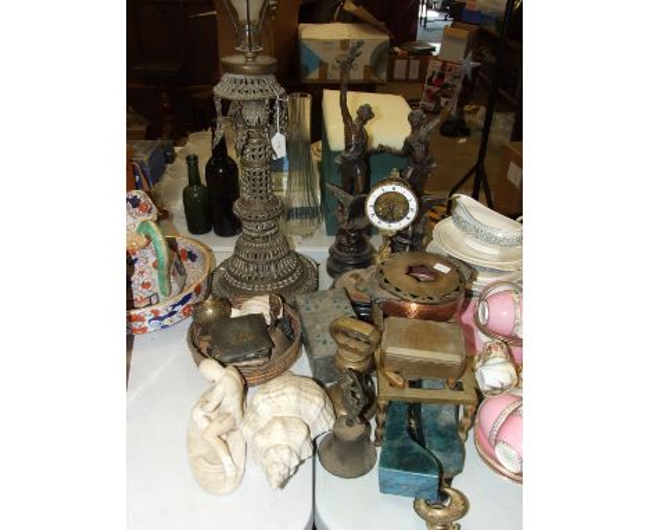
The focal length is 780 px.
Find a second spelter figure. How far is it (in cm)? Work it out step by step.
Pixel: (352, 181)
Endpoints: (350, 269), (355, 42)
Size in the image = √((355 - 350)² + (269 - 42)²) = 227 px
Actual size ≈ 46.2 cm
Depth = focal length · actual size / size in the image = 780 · 46.2 / 227 = 158.7 cm
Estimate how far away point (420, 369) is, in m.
1.19
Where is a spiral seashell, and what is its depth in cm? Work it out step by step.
Pixel: (286, 425)
Endpoints: (266, 479), (304, 378)
Size in the image = √((304 - 266)² + (479 - 378)²) = 108 px
Actual size ≈ 16.9 cm
Depth = focal length · actual size / size in the image = 780 · 16.9 / 108 = 122.1 cm
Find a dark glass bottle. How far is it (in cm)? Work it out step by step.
Pixel: (222, 189)
Endpoints: (212, 128), (226, 236)
Size in the image = √((226 - 212)² + (236 - 128)²) = 109 px
Actual size ≈ 24.7 cm
Depth = focal length · actual size / size in the image = 780 · 24.7 / 109 = 176.8 cm
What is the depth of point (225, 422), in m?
1.22
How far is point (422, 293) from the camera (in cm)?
132.1
